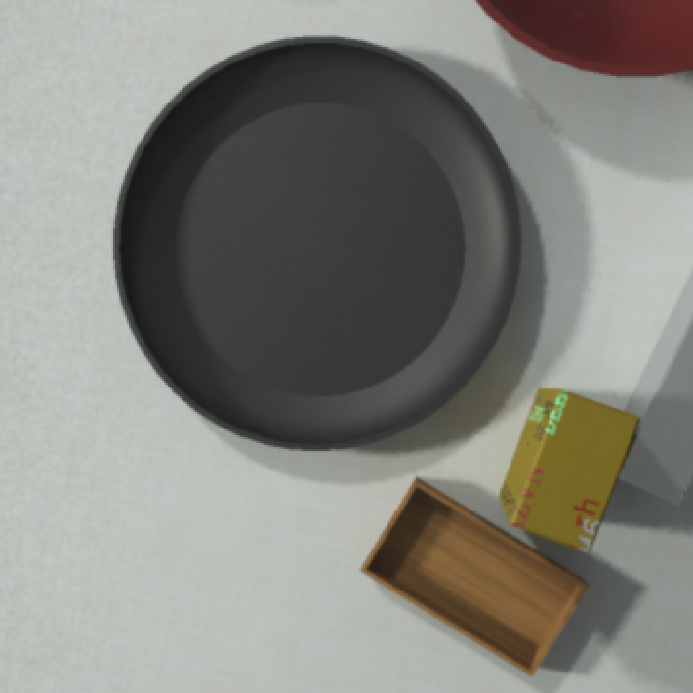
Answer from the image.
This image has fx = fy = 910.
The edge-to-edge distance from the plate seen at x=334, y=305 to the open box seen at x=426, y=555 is 0.6 in.
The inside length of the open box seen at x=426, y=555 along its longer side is 2.5 in.
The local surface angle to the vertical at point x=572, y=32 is 48°.
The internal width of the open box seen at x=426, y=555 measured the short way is 1.3 in.
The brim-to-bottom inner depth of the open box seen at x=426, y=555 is 0.4 in.
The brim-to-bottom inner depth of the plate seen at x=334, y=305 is 0.5 in.
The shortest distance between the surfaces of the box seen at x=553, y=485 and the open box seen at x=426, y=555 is 0.4 in.
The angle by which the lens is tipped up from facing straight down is 7°.
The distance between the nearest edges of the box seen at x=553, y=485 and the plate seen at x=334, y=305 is 0.8 in.
